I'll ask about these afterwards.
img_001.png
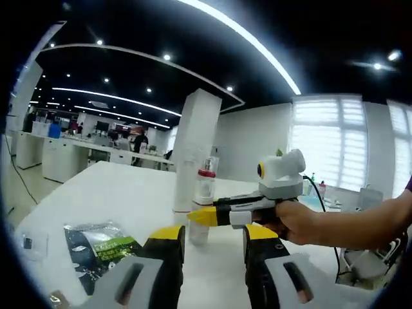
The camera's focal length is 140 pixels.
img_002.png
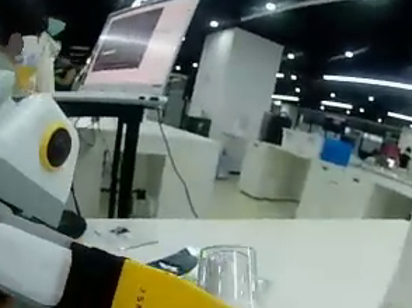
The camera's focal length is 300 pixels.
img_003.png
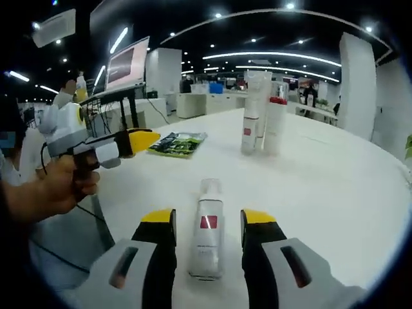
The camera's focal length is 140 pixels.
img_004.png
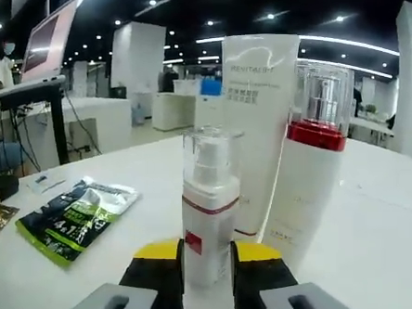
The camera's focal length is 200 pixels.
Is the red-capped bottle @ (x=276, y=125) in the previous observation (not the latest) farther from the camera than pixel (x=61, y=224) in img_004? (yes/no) Yes
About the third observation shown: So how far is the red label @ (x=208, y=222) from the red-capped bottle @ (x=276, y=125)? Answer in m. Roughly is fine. 0.2 m
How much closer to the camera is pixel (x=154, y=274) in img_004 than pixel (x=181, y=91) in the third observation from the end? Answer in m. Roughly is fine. 5.4 m
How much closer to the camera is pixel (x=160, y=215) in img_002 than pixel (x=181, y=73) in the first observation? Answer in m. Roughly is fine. 0.4 m
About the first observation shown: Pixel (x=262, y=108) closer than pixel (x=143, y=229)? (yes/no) No
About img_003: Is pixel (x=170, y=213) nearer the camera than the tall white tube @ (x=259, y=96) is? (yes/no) Yes
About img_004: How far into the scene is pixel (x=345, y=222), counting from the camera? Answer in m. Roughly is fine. 0.2 m
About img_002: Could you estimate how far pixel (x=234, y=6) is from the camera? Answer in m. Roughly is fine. 4.1 m
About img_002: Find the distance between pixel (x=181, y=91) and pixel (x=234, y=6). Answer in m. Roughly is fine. 2.0 m
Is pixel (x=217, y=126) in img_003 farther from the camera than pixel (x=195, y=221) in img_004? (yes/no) Yes
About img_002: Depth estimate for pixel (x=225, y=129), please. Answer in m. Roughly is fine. 4.6 m
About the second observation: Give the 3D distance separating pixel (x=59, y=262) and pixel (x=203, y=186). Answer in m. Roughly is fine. 2.1 m
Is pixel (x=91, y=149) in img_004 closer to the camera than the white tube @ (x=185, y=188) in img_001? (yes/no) No
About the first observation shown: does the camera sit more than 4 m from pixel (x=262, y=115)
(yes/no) No
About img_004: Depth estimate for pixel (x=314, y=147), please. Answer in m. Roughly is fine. 0.1 m
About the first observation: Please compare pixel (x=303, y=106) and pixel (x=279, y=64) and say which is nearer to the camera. Pixel (x=279, y=64)
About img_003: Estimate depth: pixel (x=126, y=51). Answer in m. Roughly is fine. 0.5 m
